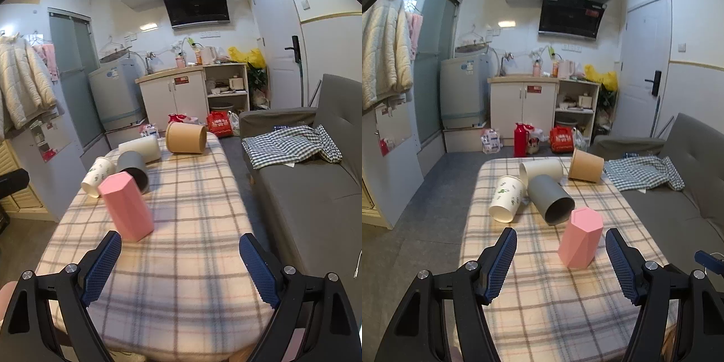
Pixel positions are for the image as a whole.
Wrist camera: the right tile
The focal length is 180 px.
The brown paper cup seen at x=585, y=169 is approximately 9 cm in width.
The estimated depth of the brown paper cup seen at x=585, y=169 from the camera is 47 cm.
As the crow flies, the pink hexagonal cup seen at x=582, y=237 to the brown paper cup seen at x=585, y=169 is 26 cm.
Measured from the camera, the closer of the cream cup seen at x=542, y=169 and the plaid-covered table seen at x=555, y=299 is the plaid-covered table.
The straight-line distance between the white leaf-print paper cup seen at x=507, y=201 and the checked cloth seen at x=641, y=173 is 85 cm.
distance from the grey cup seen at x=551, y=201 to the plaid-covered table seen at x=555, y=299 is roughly 17 cm
